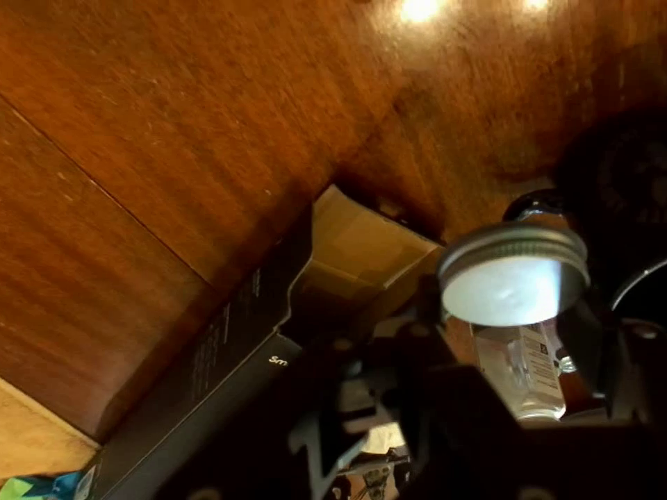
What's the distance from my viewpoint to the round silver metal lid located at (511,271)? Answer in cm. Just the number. 13.8
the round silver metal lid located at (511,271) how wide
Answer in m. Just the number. 0.040
